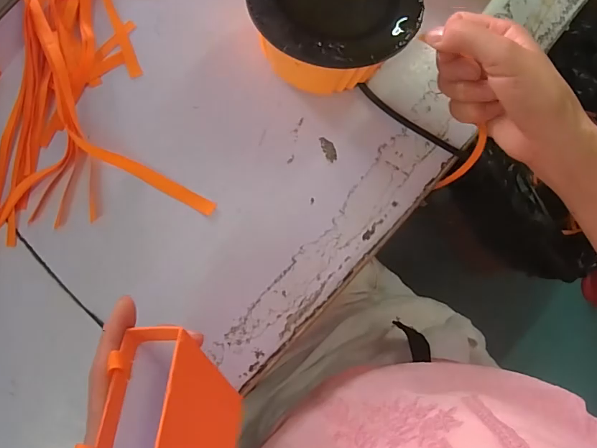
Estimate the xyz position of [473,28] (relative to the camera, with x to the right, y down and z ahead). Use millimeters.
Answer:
(103, -119, 232)

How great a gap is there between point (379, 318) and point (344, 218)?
0.516 feet

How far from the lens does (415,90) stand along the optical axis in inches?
13.26

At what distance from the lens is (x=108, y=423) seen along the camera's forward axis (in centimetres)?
18.6

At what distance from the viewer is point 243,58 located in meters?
0.330

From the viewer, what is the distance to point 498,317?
1.095m

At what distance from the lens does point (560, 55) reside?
2.470 feet

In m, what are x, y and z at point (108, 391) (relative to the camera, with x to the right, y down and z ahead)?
(-0.094, 0.081, 0.193)

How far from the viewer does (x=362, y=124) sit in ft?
1.079

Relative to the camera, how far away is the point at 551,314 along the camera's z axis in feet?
3.532

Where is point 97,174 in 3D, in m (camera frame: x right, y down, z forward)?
(-0.152, -0.040, 0.310)

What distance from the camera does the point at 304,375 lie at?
41.6 centimetres

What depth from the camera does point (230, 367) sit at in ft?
0.994

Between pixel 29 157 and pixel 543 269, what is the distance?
742 millimetres
